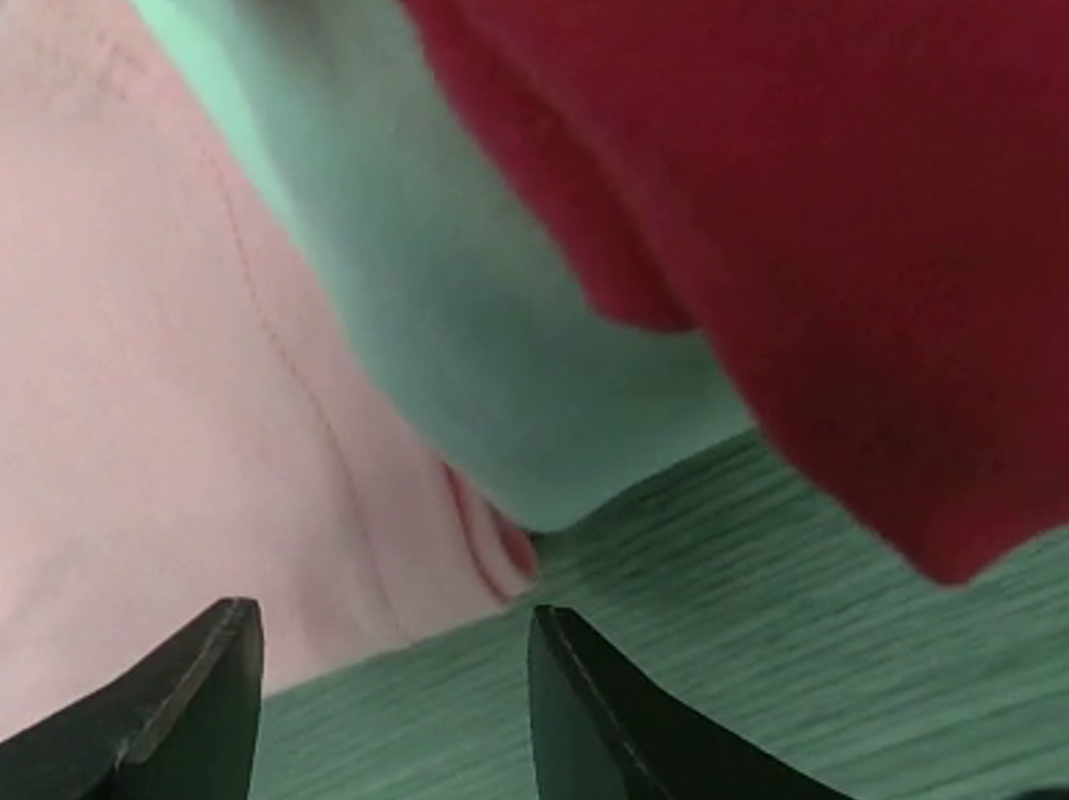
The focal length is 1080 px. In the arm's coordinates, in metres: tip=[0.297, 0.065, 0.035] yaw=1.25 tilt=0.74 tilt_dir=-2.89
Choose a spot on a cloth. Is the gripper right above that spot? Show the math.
Cloth: pixel (919, 125)
Going straight down, the gripper lands at: (454, 586)
Offset right in the image ≈ 0.060 m
Offset up in the image ≈ 0.062 m
Image right, in the arm's axes = (cos(yaw), sin(yaw)) = (cos(1.25), sin(1.25)) = (0.315, 0.949)
Image up, in the arm's axes = (-sin(yaw), cos(yaw)) = (-0.949, 0.315)
Move = offset right × image right + offset up × image up = 0.060 × (0.315, 0.949) + 0.062 × (-0.949, 0.315) = (-0.040, 0.076) m
Target = tip + move = (0.297, 0.065) + (-0.040, 0.076) = (0.257, 0.141) m
Length of the move = √((-0.040)² + 0.076²) = 0.086 m
Lined up (within 0.02 m)? 0.086 ≥ 0.02, so no
